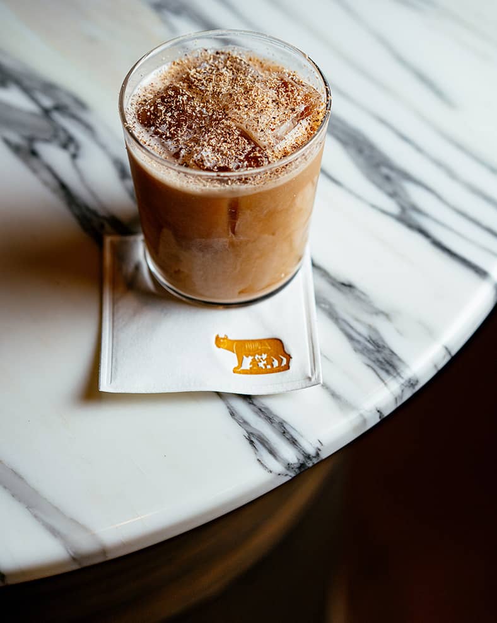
Operator: Please report the distance between the lens and the point at (444, 145). (Unit: centimeters) A rough figure will do. Use a full sentence.
Robot: Measured from the camera, the point at (444, 145) is 57 centimetres away.
Operator: If I'm looking through this camera, how far away is the glass base, in centimeters? A rough figure will do. Use a full sentence.
Robot: Measured from the camera, the glass base is 49 centimetres away.
Operator: Any idea how far the white paper napkin seen at (202, 333) is from the glass base seen at (208, 301), in centimeters? A rough figure will do. Use a full sentence.
Robot: The direct distance between the white paper napkin seen at (202, 333) and the glass base seen at (208, 301) works out to 2 centimetres.
Operator: From where the camera is, is the point at (294, 26) the more distant one compared to the glass rim? Answer yes or no.
Robot: yes
Operator: i need the depth for the iced coffee drink seen at (224, 161)
(Unit: centimeters) A rough figure will do. Use a full sentence.
Robot: From where the picture was taken, the iced coffee drink seen at (224, 161) is about 43 centimetres away.
Operator: What's the camera's distance to the white paper napkin, in centimeters? A rough figure will do. Use a full sentence.
Robot: In camera coordinates, the white paper napkin has a depth of 48 centimetres.
Operator: What's the z-distance of the clear glass tumbler from the camera, in centimeters? A rough figure will do. Use a full sentence.
Robot: In this image, the depth of the clear glass tumbler is roughly 44 centimetres.
